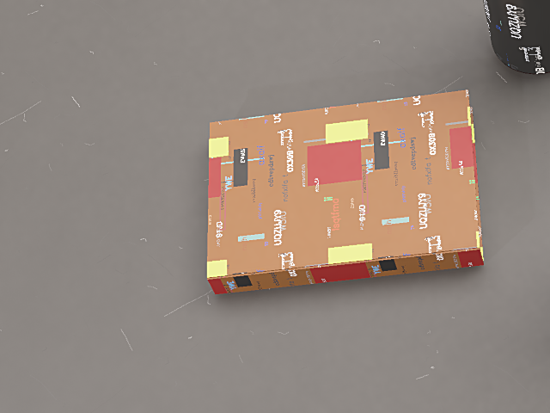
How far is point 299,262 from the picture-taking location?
1.16 meters

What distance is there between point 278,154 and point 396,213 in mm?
97

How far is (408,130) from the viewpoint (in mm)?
1194

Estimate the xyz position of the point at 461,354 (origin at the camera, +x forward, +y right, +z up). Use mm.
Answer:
(1126, 117, -93)

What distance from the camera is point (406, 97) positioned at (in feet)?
3.96

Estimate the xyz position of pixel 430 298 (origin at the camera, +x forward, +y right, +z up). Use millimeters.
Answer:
(1151, 100, -59)

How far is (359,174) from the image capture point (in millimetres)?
1184

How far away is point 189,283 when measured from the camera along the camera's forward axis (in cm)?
119.6

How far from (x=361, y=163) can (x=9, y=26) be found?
31.8 centimetres

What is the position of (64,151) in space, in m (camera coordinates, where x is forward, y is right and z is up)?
(1.274, -0.149, 0.039)

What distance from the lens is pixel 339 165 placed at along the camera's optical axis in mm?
1191

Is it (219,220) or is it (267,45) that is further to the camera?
(267,45)

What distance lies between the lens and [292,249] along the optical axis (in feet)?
3.83

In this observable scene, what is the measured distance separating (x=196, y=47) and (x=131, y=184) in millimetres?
118

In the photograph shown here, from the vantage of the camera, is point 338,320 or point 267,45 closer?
point 338,320

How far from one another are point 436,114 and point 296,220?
11.8 cm

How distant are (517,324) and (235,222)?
0.20 meters

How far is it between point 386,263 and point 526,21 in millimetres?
182

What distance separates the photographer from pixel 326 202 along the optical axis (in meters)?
1.18

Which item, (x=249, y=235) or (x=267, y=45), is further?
(x=267, y=45)

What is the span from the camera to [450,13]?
1.26m
